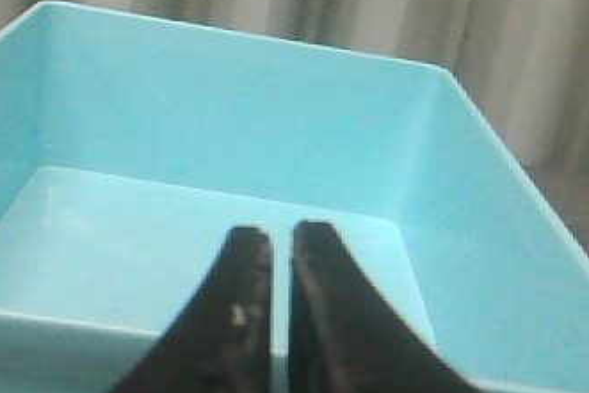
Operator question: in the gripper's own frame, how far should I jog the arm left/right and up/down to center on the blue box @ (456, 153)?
Move 9.2 cm right and 11.6 cm down.

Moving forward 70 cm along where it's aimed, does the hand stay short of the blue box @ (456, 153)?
No

